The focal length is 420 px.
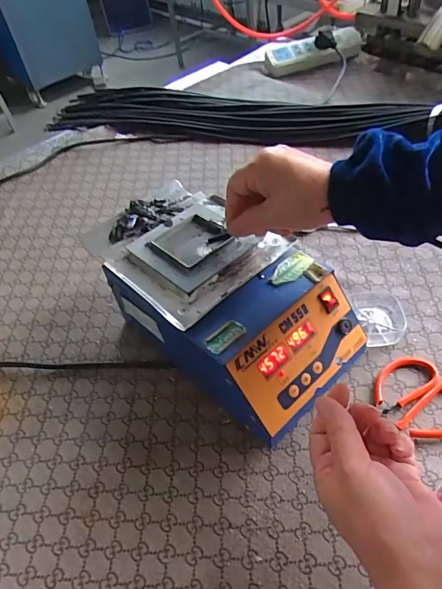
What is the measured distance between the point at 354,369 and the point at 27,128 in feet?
6.786

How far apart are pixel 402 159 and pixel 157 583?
35.3 cm

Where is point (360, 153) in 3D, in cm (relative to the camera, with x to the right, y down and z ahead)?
(9.8, -9.9, 29.5)

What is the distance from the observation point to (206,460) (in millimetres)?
369

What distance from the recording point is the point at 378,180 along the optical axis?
0.287 m

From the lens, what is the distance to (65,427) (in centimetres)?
40.0

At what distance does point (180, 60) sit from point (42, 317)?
2.012 m

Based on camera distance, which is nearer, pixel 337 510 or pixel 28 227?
pixel 337 510

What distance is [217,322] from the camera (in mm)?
350

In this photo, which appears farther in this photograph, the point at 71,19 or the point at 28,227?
the point at 71,19

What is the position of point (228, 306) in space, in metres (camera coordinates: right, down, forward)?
(0.006, 0.011, 0.359)

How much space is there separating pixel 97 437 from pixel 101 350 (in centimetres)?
9.7

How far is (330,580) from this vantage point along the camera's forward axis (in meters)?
0.300

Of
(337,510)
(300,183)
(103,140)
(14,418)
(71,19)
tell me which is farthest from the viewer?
(71,19)

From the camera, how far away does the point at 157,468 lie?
1.207 feet

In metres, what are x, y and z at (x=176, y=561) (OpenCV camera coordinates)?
(-0.034, 0.207, 0.320)

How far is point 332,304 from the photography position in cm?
38.4

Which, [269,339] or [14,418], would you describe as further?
[14,418]

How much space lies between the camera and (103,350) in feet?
1.484

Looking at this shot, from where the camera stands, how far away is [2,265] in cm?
54.8

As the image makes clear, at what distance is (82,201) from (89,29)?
1882 millimetres

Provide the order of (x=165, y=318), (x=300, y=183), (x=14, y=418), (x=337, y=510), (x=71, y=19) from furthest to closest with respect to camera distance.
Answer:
(x=71, y=19), (x=14, y=418), (x=165, y=318), (x=300, y=183), (x=337, y=510)

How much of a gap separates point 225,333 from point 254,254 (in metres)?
0.090
